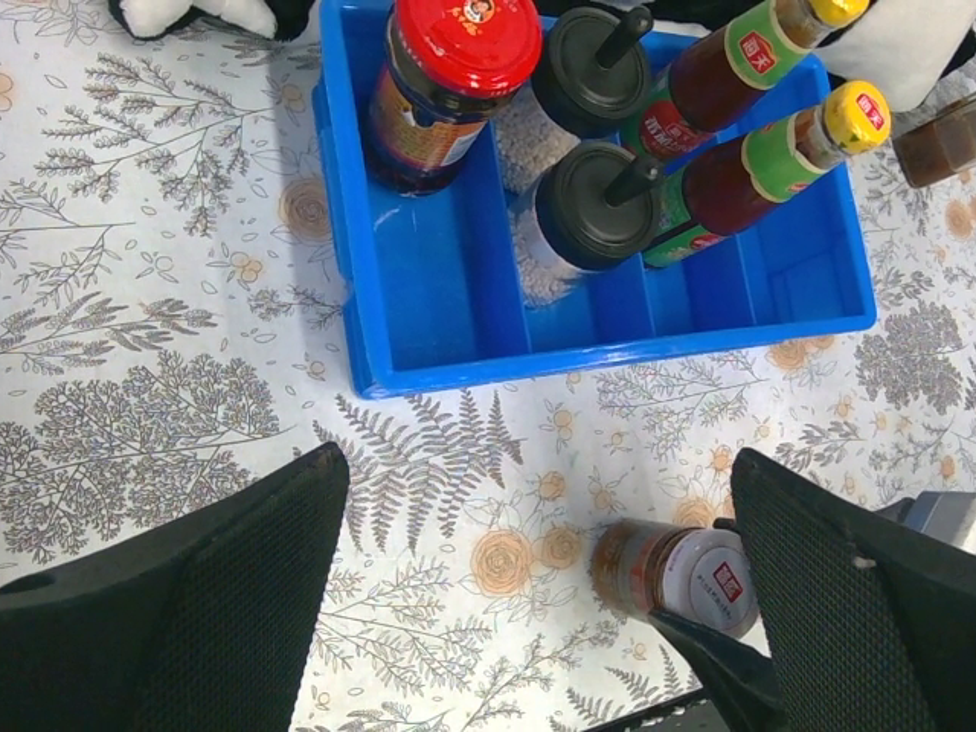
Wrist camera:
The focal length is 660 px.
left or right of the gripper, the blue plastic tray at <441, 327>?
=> Hmm, left.
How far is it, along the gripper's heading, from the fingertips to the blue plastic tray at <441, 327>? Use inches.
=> It's 8 in.
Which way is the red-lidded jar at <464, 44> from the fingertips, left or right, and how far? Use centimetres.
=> 3 cm to the left to line up with the red-lidded jar at <464, 44>.
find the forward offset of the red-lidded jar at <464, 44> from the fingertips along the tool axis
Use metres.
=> About 0.20 m.
